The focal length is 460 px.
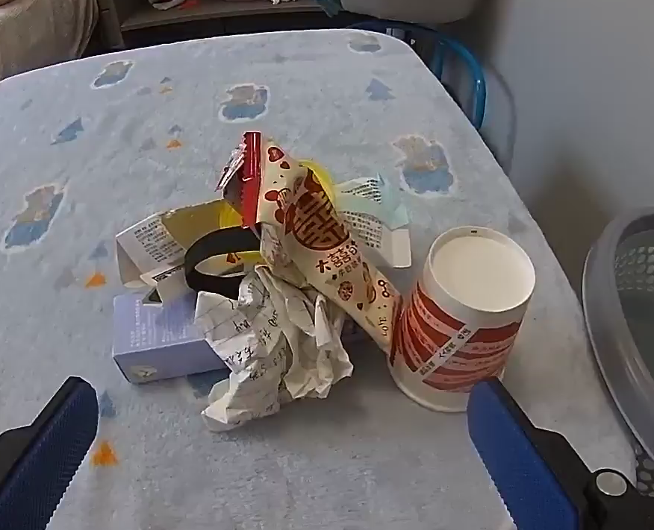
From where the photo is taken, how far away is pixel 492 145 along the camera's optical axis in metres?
1.043

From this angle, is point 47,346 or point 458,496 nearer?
point 458,496

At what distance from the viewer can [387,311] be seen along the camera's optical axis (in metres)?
0.234

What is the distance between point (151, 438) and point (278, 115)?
0.333 m

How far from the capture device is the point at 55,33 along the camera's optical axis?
1.020 m

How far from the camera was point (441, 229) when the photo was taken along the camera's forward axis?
0.334 meters

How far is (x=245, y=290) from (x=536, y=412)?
176mm

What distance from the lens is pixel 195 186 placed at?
0.363m

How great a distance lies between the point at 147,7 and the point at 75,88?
96.2 cm

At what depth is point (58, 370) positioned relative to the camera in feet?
0.797

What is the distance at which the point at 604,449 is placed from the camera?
216 mm

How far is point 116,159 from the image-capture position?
0.393 meters

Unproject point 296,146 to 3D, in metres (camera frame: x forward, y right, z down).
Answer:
(0.403, -0.027, -0.106)

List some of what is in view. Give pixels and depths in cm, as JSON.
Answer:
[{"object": "pale purple carton", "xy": [161, 336], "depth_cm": 22.9}, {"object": "table", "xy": [206, 504], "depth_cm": 19.8}, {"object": "white-and-yellow box", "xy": [169, 243], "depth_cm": 23.0}, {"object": "upturned red-and-white paper cup", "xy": [463, 325], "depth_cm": 19.4}]

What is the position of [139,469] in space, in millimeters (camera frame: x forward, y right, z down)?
(207, -95, 107)

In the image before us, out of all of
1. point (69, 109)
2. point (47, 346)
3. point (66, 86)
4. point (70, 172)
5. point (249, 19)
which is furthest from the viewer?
point (249, 19)

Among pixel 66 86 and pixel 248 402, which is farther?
pixel 66 86

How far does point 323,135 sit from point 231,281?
0.772 feet
